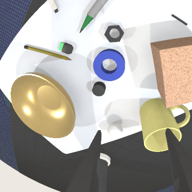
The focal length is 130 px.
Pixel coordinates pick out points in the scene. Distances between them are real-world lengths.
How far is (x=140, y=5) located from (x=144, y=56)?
0.108 m

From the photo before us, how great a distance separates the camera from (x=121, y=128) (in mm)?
325

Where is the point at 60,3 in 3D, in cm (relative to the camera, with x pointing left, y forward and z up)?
(8.4, 21.4, 18.8)

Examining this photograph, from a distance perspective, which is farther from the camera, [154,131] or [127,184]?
[127,184]

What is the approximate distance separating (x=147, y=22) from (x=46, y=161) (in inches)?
28.87

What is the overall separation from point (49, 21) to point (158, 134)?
0.370 m

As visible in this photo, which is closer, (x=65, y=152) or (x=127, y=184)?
(x=65, y=152)

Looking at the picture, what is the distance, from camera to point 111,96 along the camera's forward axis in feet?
1.009

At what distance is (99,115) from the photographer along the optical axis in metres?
0.347

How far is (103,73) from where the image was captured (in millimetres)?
259

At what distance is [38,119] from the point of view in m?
0.366

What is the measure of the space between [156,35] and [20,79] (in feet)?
1.053

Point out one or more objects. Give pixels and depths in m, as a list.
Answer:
- box (184,69): 0.166 m
- cap (98,88): 0.282 m
- ball (114,129): 0.316 m
- plug (65,48): 0.255 m
- nut (109,38): 0.221 m
- mug (158,121): 0.223 m

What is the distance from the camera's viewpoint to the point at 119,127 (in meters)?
0.320

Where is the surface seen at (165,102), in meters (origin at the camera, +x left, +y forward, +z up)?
(-0.124, 0.205, -0.011)

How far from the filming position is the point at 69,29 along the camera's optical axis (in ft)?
0.792

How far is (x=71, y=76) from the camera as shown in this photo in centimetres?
29.9
